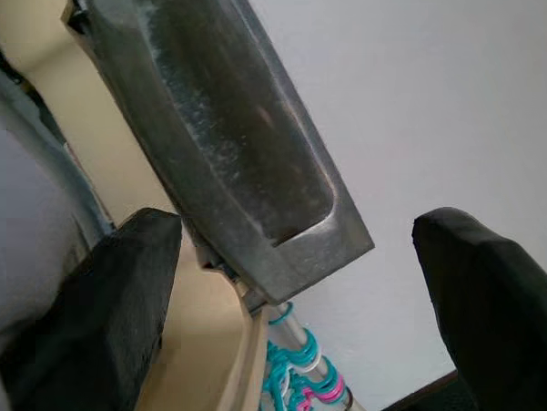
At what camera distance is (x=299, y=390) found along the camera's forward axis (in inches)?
19.09

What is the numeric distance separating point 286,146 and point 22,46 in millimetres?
285

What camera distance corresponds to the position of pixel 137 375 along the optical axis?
74mm

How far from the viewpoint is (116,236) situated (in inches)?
3.00

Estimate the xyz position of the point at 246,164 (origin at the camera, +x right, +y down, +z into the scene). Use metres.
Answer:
(-0.030, -0.045, 0.413)

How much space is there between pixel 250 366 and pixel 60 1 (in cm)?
39.0

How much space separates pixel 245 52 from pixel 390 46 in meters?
0.293

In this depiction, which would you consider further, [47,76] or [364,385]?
[364,385]

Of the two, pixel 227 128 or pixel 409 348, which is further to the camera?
pixel 409 348

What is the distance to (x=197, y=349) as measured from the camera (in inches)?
13.61

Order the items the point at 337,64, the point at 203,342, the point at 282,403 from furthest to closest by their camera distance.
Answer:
1. the point at 337,64
2. the point at 282,403
3. the point at 203,342

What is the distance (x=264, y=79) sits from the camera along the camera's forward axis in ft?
1.321

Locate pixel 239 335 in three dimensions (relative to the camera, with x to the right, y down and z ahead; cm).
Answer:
(-3.2, 12.4, 35.6)

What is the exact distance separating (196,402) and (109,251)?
240mm

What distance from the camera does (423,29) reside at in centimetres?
58.1

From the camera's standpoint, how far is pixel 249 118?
409mm

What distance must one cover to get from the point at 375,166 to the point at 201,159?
0.314 meters

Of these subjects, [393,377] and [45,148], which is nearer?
[45,148]

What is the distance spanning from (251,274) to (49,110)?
27.6cm

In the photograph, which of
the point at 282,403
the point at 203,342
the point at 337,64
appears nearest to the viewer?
the point at 203,342

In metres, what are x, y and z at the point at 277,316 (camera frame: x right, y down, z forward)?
(0.005, 0.142, 0.477)

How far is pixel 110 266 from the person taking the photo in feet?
0.217

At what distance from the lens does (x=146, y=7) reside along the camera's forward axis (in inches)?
15.38
